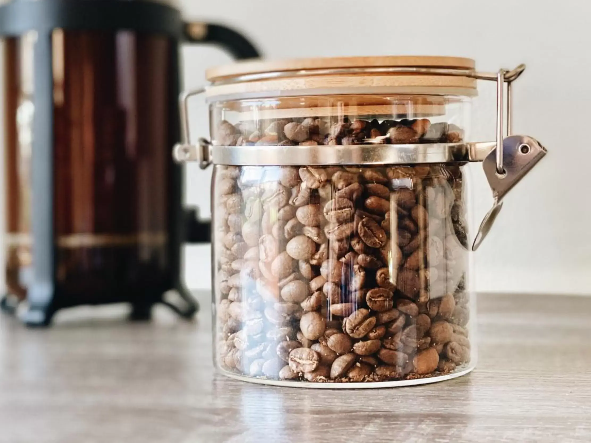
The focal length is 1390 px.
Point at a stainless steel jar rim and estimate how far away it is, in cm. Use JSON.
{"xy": [347, 153], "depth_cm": 53.1}
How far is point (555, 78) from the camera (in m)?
0.792
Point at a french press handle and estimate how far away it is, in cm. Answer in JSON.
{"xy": [239, 53], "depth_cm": 75.2}
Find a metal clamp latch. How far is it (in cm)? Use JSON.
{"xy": [491, 153], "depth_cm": 55.0}
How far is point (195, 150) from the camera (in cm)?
60.0
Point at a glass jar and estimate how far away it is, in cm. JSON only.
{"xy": [344, 219], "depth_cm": 53.0}
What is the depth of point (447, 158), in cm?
54.8
